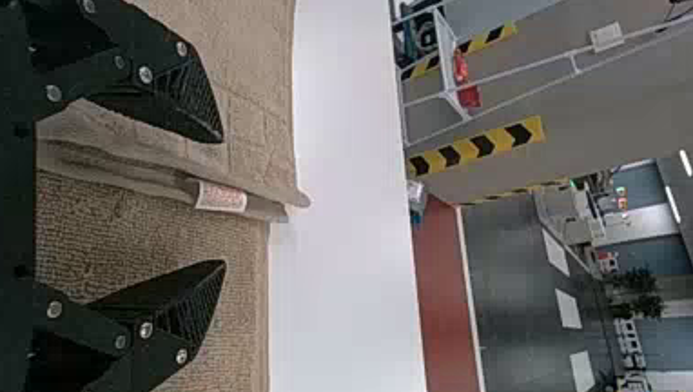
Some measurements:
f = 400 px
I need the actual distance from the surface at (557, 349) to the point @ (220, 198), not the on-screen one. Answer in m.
5.70 m
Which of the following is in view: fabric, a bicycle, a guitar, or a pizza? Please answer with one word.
Fabric
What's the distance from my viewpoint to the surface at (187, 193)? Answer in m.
0.21 m
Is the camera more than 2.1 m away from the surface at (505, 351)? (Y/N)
Y
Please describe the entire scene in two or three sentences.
Two black gripper fingers are positioned over brown, towel-like fabric with a small white label, which lies on a white surface. The view is rotated sideways, and beyond the surface there is a large indoor space with grey and red flooring, white railings, and yellow-and-black hazard stripes. Plants and other furnishings are visible in the background.
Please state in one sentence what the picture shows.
The picture shows a sideways view of a black two-fingered gripper near brown textile material on a white surface inside a large industrial-looking room.
